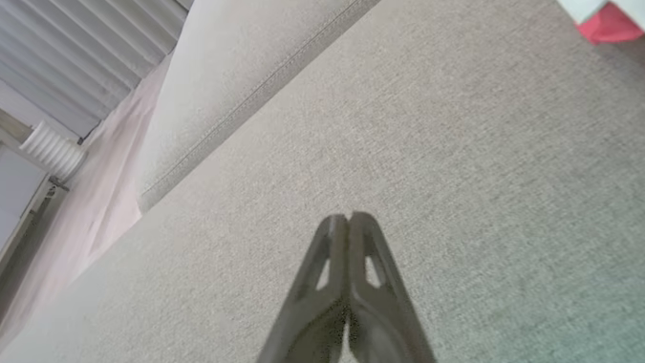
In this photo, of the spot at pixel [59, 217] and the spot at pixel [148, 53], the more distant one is the spot at pixel [148, 53].
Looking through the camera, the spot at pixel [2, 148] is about 9.7 ft away.
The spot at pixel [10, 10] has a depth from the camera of 11.7 ft.
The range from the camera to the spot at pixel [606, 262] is 0.4 ft.
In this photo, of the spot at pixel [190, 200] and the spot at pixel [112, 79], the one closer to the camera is the spot at pixel [190, 200].
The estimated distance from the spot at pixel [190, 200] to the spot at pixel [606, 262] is 1.0 ft.
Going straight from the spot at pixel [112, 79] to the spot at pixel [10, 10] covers 2.7 ft.
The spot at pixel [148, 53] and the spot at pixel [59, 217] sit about 5.2 ft from each other.
